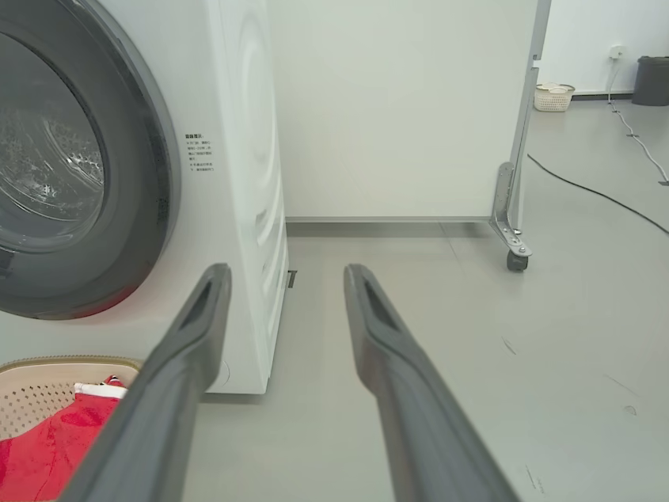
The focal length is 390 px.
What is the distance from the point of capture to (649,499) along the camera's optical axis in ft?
1.80

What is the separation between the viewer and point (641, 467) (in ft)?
1.93

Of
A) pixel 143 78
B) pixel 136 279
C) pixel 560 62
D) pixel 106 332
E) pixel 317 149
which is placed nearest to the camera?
pixel 143 78

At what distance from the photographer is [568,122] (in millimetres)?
2450

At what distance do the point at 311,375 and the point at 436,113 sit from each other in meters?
0.68

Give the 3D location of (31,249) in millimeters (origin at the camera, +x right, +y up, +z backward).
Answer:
(-426, 4, -492)

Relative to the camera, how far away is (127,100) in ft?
1.21

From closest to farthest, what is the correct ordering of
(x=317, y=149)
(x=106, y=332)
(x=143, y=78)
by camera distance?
1. (x=143, y=78)
2. (x=106, y=332)
3. (x=317, y=149)

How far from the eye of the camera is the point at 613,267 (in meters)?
1.07

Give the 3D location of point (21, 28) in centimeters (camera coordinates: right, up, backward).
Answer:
(-30.9, 22.4, -35.0)

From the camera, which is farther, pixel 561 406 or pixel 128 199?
pixel 561 406

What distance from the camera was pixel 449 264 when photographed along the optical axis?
3.550ft

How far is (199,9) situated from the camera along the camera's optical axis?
370 mm

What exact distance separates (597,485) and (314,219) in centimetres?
83.0

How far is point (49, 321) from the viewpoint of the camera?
0.55 metres

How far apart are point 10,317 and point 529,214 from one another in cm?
139.6

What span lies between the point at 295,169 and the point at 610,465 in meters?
0.86

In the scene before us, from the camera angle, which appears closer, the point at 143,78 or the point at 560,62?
the point at 143,78

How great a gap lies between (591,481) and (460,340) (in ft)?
1.00

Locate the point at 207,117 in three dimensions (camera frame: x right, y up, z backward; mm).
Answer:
(-139, 146, -419)

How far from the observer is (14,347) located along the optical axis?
0.57 metres

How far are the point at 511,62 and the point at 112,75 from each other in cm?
85.9

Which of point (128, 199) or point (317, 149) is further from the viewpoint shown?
point (317, 149)
